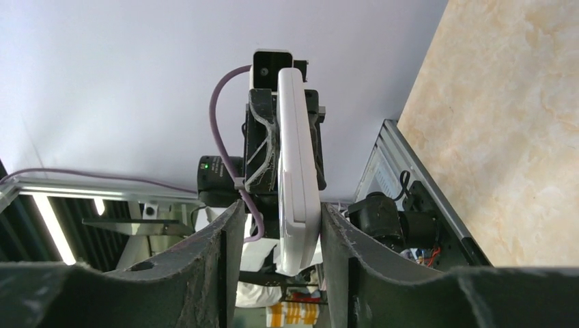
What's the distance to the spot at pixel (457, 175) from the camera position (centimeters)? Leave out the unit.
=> 46.6
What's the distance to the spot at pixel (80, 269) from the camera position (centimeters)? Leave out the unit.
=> 3.4
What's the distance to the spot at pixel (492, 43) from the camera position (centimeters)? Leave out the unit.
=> 41.3
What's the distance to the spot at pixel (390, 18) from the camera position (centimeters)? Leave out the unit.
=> 57.6
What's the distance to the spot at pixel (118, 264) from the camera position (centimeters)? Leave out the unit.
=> 415.5
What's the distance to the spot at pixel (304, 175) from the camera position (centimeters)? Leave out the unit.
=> 14.4
